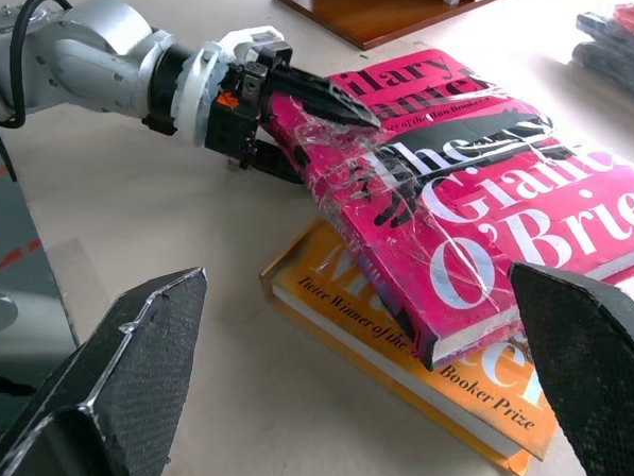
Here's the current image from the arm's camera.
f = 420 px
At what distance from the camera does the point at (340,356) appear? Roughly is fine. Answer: roughly 0.21 m
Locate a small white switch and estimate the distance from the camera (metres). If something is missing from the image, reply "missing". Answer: missing
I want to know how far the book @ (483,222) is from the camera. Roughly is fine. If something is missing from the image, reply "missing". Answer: roughly 0.19 m
